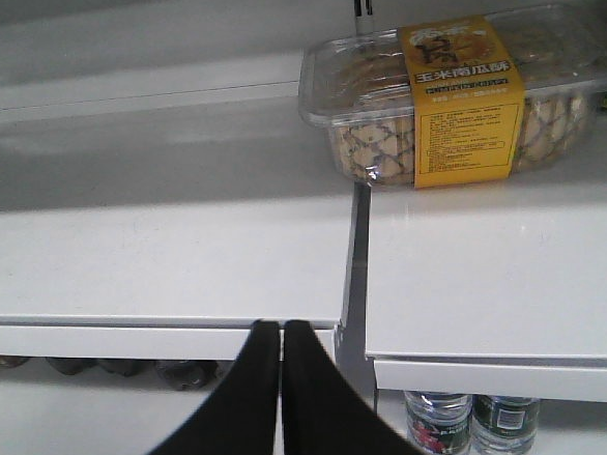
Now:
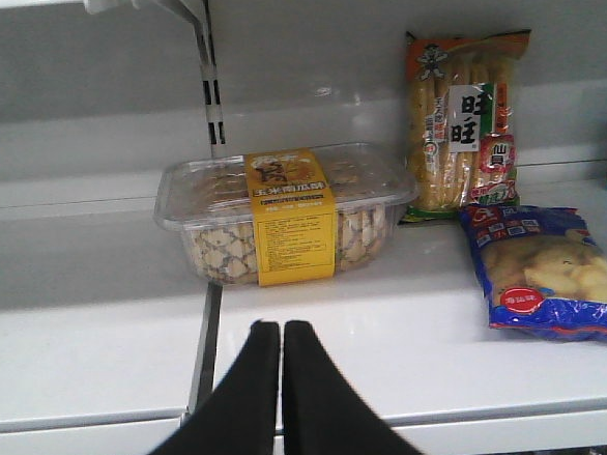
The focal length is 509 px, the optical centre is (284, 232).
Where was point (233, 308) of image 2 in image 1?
[383, 212]
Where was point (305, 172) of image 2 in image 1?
[481, 49]
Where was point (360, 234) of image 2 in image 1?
[550, 128]
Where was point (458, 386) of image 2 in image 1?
out of view
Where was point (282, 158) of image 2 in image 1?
[448, 30]
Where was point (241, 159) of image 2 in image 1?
[396, 33]
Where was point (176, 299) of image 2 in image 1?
[321, 199]
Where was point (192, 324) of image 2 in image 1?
[339, 229]
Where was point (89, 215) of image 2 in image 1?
[225, 102]
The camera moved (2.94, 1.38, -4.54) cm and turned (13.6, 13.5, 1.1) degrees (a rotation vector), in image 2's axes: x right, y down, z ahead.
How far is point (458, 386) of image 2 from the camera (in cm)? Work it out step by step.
Match in image 1: out of view, so can't triangulate
Depth by eye ≈ 35.1 cm
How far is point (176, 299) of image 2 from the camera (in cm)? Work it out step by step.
Match in image 1: (321, 199)
Lens distortion: small
Without the rotation = (321, 199) rotated by (-13.6, -13.5, -1.1) degrees = (200, 322)
Disparity in x = 200 − 176 = 24 px
Pixels from centre = 200 − 284 = -84 px
Depth = (focal length × move right − pixels from centre × move ahead) / disparity = (509 × 2.94 − (-84) × (-4.54)) / 24 = (1496.46 − 381.36) / 24 = 1115.1 / 24 = 46.5 cm
